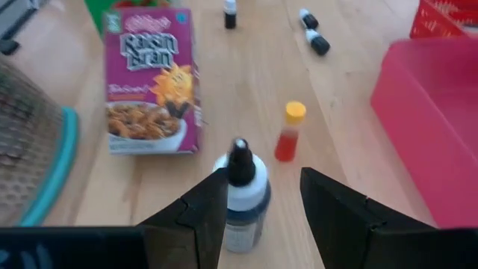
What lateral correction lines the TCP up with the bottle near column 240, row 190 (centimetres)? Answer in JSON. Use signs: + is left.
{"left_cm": 1.0}
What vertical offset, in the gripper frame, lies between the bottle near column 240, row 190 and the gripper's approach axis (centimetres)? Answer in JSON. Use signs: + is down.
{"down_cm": 0.8}
